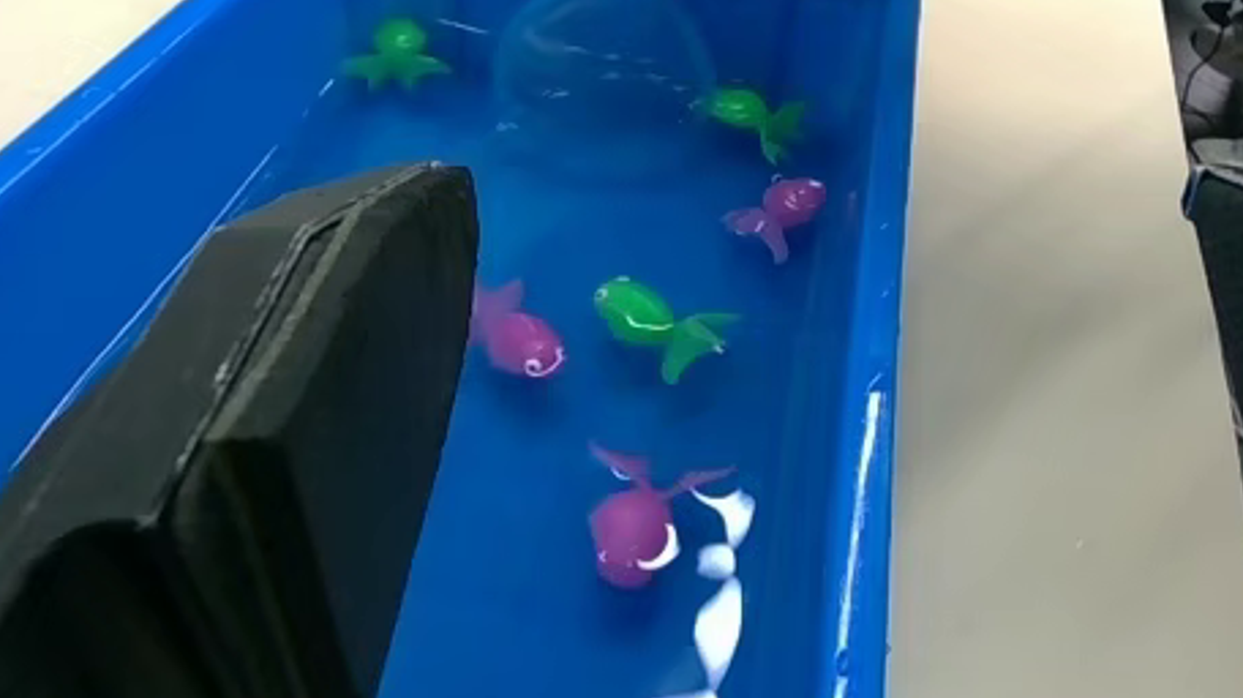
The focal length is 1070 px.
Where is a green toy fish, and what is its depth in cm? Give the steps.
Pixel: (734, 104)
Opposite edges: (710, 113), (797, 135)
Size in pixels = sqrt((797 - 710)^2 + (135 - 113)^2) = 90 px
Actual size: about 3.0 cm
Depth = focal length * actual size / size in pixels = 1070 * 3.0 / 90 = 35.7 cm
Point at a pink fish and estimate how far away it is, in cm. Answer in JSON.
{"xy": [631, 524], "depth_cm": 22.7}
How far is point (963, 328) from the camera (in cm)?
32.3
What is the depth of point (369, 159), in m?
0.325
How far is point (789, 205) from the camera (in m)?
0.324
